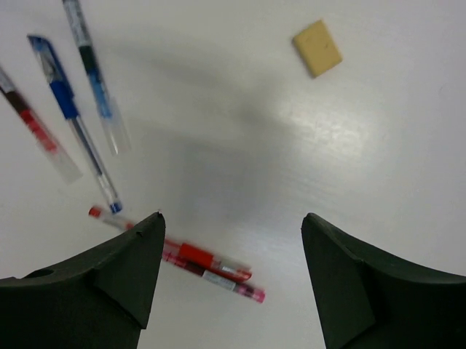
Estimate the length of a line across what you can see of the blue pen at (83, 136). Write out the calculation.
True size ≈ 14.5 cm
Endpoints: (37, 36), (117, 211)
Apparent size = √((117 - 37)² + (211 - 36)²) = 192 px
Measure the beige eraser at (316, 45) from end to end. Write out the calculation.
True size ≈ 3.2 cm
Endpoints: (306, 29), (330, 68)
Apparent size = √((330 - 306)² + (68 - 29)²) = 46 px
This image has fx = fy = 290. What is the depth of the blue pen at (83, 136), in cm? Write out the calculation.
Distance = focal length · true size / apparent size = 290 · 14.5 / 192 = 21.9 cm
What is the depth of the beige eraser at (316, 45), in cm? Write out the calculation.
Distance = focal length · true size / apparent size = 290 · 3.2 / 46 = 20.2 cm
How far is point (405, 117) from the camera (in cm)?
21.3
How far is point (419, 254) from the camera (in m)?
0.24
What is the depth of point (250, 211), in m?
0.24
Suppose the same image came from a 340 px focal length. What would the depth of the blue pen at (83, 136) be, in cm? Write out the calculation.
Distance = focal length · true size / apparent size = 340 · 14.5 / 192 = 25.7 cm
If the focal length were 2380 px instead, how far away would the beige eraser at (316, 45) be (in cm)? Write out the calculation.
Distance = focal length · true size / apparent size = 2380 · 3.2 / 46 = 165.6 cm
